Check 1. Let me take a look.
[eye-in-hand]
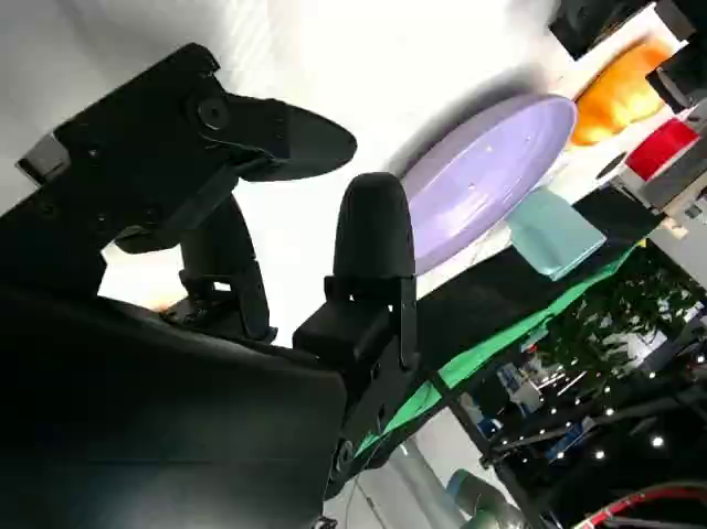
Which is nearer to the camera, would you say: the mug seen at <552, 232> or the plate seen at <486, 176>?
Going with the plate.
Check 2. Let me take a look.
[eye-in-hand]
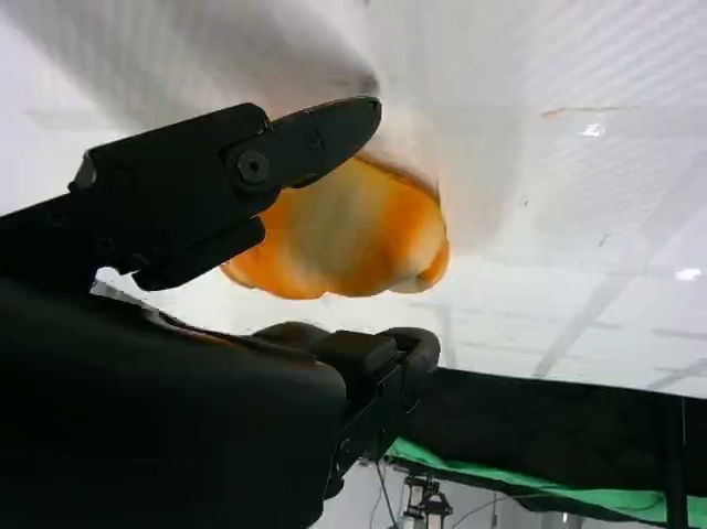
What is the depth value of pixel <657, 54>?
Looks like 4 inches.
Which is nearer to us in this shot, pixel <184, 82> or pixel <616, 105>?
Pretty sure it's pixel <616, 105>.
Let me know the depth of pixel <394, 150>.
Approximately 6 inches.
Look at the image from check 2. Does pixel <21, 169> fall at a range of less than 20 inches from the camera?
Yes
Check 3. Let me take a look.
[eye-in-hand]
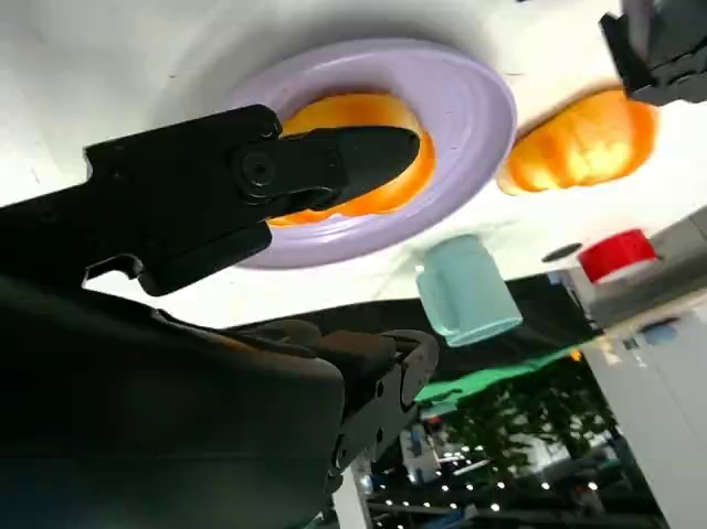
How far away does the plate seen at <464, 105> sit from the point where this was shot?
I'd say 9 inches.
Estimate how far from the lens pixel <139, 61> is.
Close to 7 inches.
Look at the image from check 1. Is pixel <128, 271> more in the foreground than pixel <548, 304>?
Yes
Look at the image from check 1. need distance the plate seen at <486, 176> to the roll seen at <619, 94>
approx 5 inches
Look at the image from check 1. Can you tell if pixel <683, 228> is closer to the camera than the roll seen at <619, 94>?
No
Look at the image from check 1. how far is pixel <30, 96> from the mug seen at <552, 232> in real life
approx 20 inches
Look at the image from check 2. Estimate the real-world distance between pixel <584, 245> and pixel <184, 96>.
~7 inches
